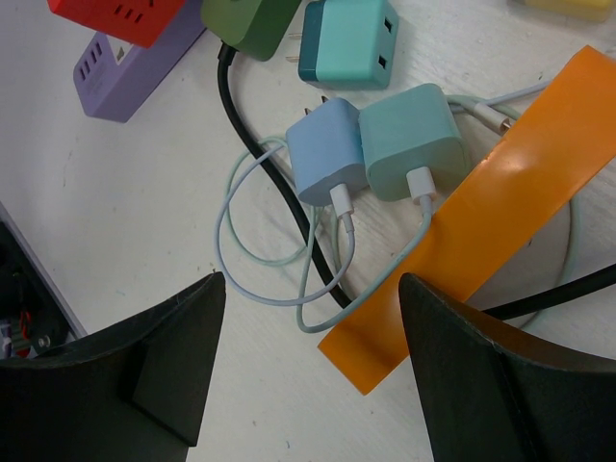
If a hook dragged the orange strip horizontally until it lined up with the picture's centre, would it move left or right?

left

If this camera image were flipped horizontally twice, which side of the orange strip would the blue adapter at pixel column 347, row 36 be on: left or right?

left

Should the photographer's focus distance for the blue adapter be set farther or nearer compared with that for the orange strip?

farther

